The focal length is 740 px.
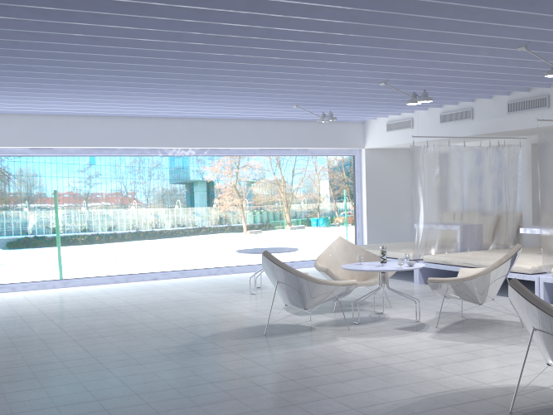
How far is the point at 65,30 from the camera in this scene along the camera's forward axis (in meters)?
5.39

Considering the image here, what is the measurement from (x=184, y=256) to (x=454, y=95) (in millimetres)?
5850

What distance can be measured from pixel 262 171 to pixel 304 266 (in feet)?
7.66

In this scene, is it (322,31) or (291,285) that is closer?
(322,31)

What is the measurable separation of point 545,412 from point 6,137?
328 inches

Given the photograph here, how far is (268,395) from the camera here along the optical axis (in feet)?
15.1

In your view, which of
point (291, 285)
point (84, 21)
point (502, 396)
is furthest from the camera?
point (291, 285)

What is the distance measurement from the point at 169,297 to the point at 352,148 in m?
4.75

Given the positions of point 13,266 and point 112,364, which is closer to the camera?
point 112,364

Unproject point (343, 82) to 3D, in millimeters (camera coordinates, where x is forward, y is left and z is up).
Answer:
(8416, -769, 1422)

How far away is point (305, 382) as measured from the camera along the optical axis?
489 centimetres

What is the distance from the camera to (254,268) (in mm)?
11962

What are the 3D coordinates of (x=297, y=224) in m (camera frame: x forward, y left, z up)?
(14.13, -0.40, -0.33)

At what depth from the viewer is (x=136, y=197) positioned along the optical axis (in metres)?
12.8

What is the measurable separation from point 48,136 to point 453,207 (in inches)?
225

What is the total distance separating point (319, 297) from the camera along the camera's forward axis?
21.5ft

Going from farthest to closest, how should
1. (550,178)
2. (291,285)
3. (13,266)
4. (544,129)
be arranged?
(13,266) → (544,129) → (550,178) → (291,285)

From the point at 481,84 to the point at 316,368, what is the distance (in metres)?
4.57

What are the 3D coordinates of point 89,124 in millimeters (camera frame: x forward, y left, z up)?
(10688, 2661, 1187)

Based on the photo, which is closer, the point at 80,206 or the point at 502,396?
the point at 502,396

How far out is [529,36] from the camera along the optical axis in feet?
19.4

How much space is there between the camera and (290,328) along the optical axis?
6883mm

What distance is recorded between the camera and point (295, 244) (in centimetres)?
1412
